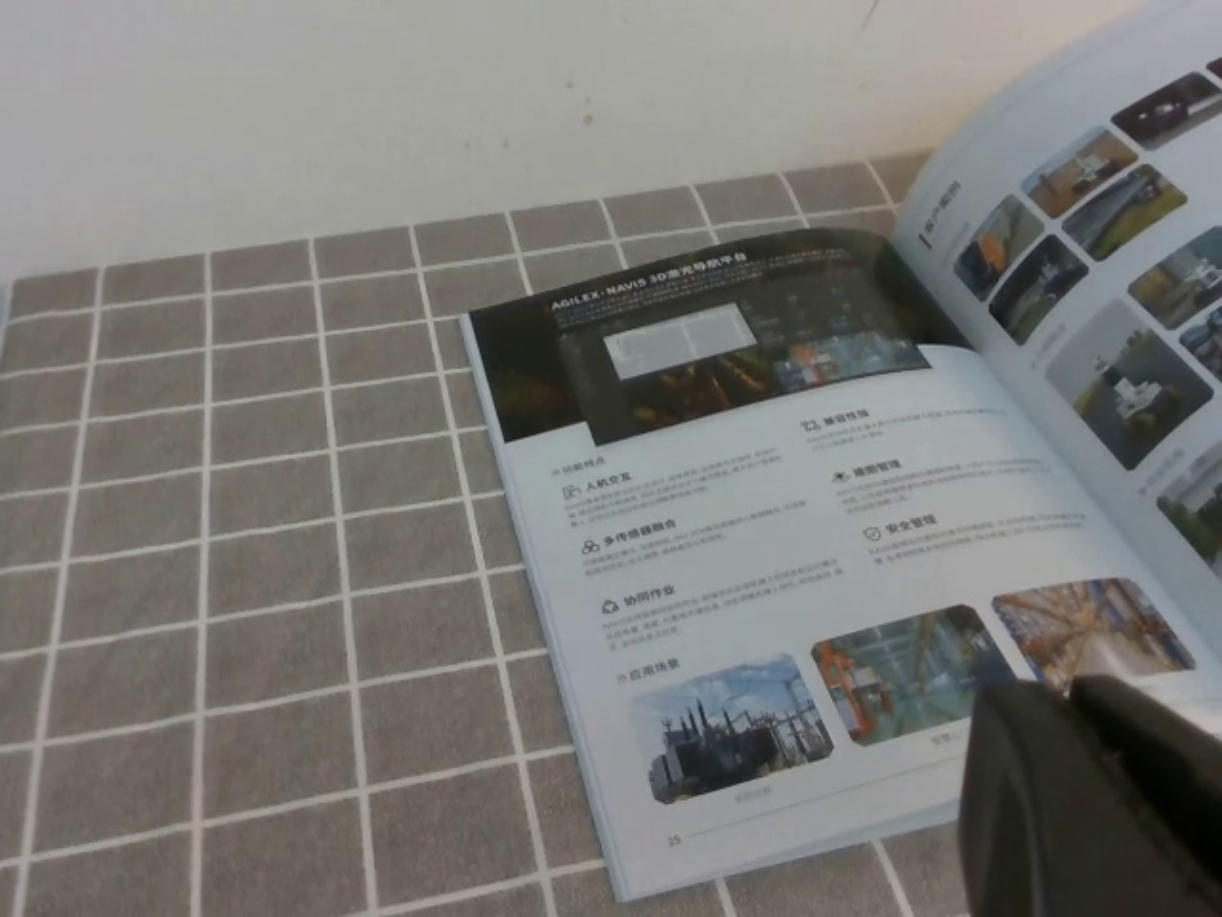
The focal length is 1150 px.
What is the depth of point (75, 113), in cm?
49.2
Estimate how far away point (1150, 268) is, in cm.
42.0
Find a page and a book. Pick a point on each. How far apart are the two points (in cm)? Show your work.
Page: pixel (799, 530), depth ≈ 41.8 cm
Book: pixel (842, 478), depth ≈ 43.4 cm
Offset in the image plane ≈ 2.7 cm
Depth offset = 43.4 - 41.8 = 1.6 cm
Straight-line distance = √(offset in the image plane² + depth offset²) = √(2.7² + 1.6²) = 3.1 cm
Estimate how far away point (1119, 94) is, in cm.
45.2
